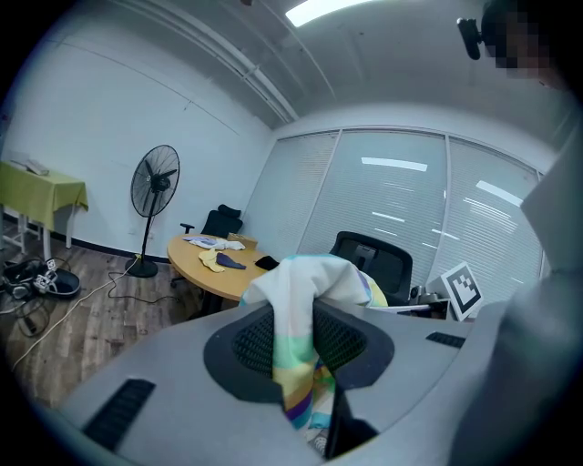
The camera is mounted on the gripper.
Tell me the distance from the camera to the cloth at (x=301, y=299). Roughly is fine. From where the picture was taken, the cloth at (x=301, y=299) is about 0.1 metres away.
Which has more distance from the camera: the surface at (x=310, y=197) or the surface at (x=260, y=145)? Of the surface at (x=260, y=145) and the surface at (x=310, y=197), the one sitting further away is the surface at (x=260, y=145).
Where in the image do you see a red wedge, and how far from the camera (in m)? I don't see any red wedge in this image.
